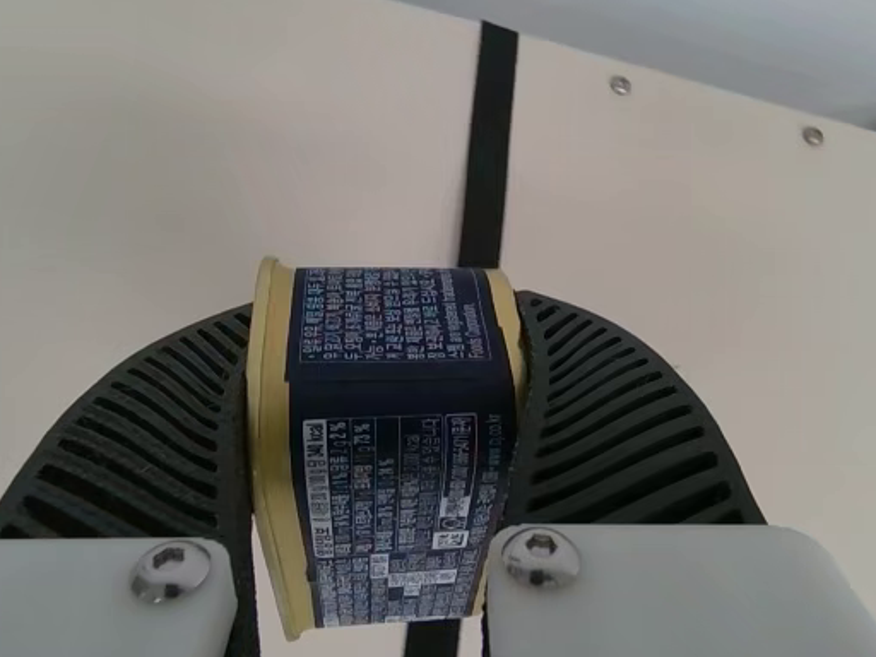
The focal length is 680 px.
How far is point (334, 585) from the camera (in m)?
0.12
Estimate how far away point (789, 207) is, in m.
0.42
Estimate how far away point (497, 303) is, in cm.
11.8
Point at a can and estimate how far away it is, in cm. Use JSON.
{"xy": [384, 373], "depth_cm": 10.4}
